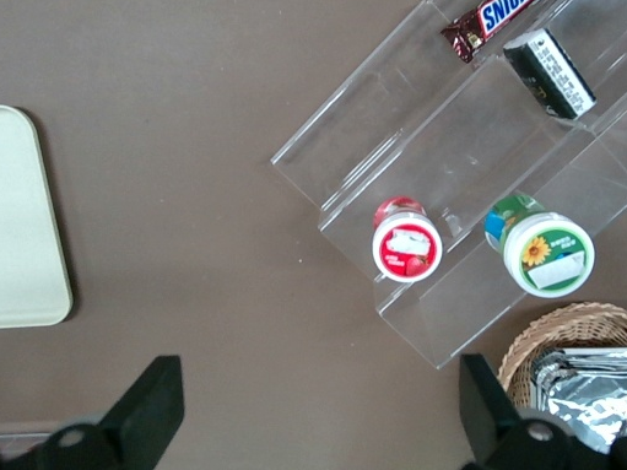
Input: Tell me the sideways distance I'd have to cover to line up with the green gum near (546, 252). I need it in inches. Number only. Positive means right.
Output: +5.3
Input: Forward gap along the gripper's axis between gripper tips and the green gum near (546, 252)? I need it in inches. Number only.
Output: 6.0
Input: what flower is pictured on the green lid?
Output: a yellow sunflower
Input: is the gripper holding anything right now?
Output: no, it's empty
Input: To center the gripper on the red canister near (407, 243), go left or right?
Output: right
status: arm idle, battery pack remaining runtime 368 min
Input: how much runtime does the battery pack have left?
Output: 368 min
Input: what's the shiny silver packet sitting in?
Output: a wicker basket
